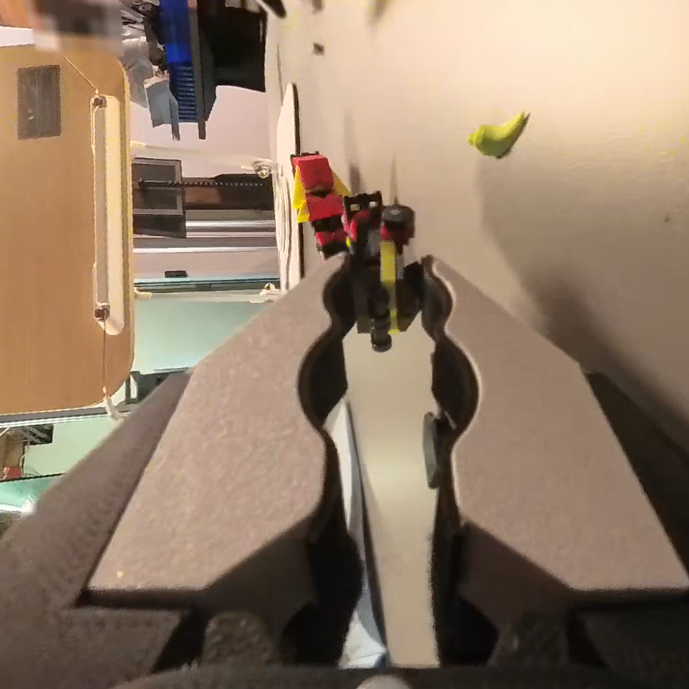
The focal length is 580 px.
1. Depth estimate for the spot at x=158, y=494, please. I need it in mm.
78 millimeters from the camera.
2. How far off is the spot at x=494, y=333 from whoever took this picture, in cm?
Close to 10.3 centimeters.
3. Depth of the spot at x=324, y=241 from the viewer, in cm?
It's 28.7 centimeters away.
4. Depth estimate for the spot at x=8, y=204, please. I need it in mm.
Its depth is about 545 millimeters.
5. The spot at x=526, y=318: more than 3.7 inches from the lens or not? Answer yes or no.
Yes
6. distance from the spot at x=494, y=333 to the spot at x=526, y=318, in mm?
approx 33 millimeters
